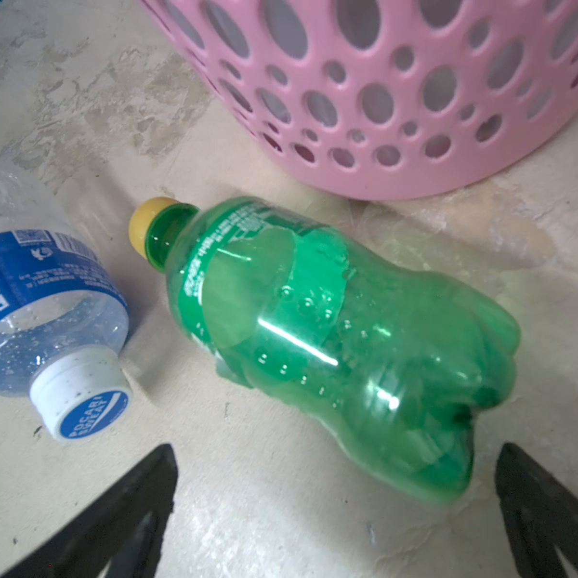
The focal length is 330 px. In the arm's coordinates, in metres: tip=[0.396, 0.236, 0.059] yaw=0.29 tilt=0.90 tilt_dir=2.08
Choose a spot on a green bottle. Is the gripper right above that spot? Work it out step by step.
Green bottle: at (362, 372)
Where the gripper would land: (360, 461)
Offset right in the picture ≈ 0.013 m
Offset up in the picture ≈ 0.023 m
Picture right, in the arm's axes = (cos(yaw), sin(yaw)) = (cos(0.29), sin(0.29)) = (0.958, 0.286)
Picture up, in the arm's axes = (-sin(yaw), cos(yaw)) = (-0.286, 0.958)
Move = offset right · picture right + offset up · picture up = 0.013 · (0.958, 0.286) + 0.023 · (-0.286, 0.958) = (0.006, 0.026) m
Target = tip + move = (0.396, 0.236) + (0.006, 0.026) = (0.402, 0.262) m
Distance to move = √(0.006² + 0.026²) = 0.027 m
Lined up (within 0.02 m)? 0.027 ≥ 0.02, so no
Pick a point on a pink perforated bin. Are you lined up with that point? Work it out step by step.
Pink perforated bin: at (394, 99)
Where the gripper would land: (360, 461)
Offset right in the picture ≈ 0.028 m
Offset up in the picture ≈ 0.094 m
Picture right, in the arm's axes = (cos(yaw), sin(yaw)) = (cos(0.29), sin(0.29)) = (0.958, 0.286)
Picture up, in the arm's axes = (-sin(yaw), cos(yaw)) = (-0.286, 0.958)
Move = offset right · picture right + offset up · picture up = 0.028 · (0.958, 0.286) + 0.094 · (-0.286, 0.958) = (0.000, 0.098) m
Target = tip + move = (0.396, 0.236) + (0.000, 0.098) = (0.396, 0.334) m
Distance to move = √(0.000² + 0.098²) = 0.098 m
Lined up (within 0.02 m)? 0.098 ≥ 0.02, so no
